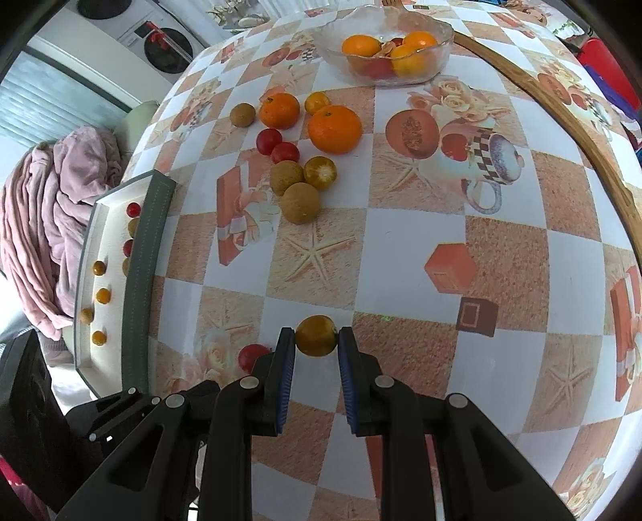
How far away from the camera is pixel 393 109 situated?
0.159 meters

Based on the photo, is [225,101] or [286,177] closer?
[286,177]

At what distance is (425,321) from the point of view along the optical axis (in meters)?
0.128

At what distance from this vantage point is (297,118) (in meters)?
0.184

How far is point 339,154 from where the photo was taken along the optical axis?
0.168 m

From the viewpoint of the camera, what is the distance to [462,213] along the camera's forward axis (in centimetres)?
12.9

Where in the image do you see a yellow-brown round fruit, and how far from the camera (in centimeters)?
(316, 341), 11.7 centimeters

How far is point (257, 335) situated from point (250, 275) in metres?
0.044

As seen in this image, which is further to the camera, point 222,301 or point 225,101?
point 225,101

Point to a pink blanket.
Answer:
[60, 200]

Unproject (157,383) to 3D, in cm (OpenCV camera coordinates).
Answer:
(-16.4, 11.5, 20.1)

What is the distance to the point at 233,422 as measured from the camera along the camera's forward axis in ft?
0.189

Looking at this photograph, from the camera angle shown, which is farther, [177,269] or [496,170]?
[177,269]

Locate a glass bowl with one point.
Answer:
[441,38]

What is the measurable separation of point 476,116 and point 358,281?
0.533 feet

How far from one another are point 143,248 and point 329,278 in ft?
0.648

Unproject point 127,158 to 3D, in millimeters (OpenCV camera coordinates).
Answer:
(-618, -380, 575)

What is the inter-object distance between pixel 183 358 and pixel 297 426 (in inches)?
4.67

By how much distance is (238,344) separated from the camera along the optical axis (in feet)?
0.558

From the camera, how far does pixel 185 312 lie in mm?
196
